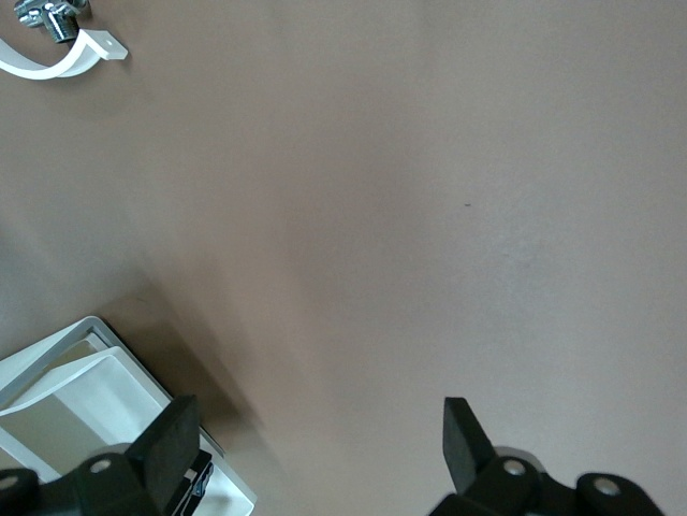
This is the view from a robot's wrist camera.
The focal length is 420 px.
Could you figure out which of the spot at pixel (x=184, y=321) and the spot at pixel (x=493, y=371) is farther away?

spot at pixel (x=184, y=321)

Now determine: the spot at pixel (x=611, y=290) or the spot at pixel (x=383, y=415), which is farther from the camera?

spot at pixel (x=383, y=415)

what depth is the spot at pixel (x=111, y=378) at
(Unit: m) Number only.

0.469

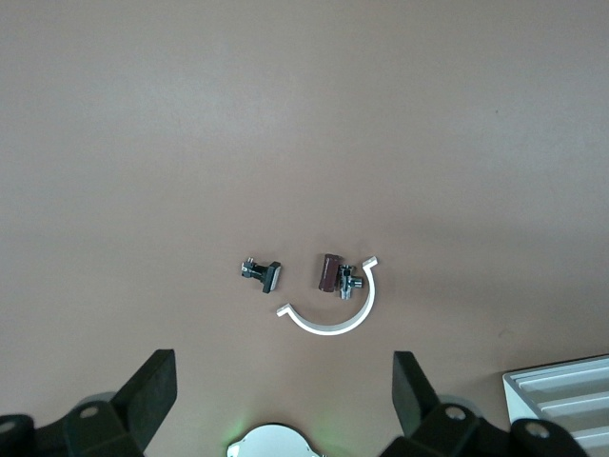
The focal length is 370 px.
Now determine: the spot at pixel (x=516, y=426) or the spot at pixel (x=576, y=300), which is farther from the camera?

spot at pixel (x=576, y=300)

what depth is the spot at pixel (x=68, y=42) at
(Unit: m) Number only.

0.592

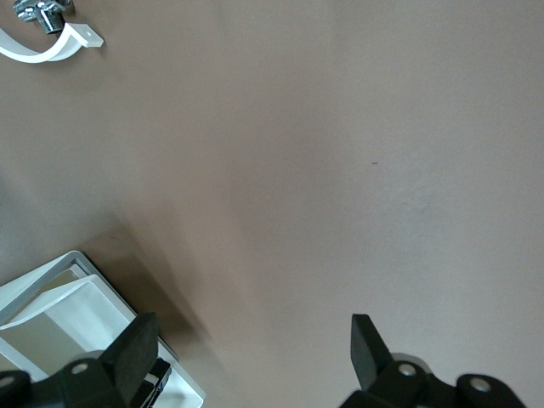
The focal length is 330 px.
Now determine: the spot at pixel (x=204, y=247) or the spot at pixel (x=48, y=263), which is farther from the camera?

spot at pixel (x=48, y=263)

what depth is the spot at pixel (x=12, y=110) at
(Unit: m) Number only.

0.413

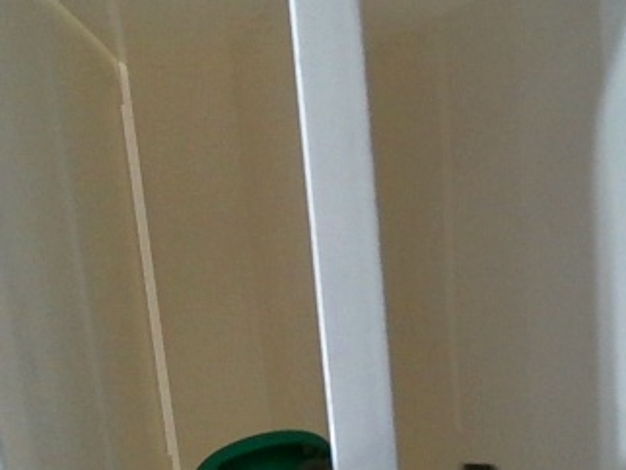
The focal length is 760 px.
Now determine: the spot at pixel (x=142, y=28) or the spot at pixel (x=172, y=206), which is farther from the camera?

spot at pixel (x=172, y=206)

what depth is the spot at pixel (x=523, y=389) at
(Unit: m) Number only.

0.224

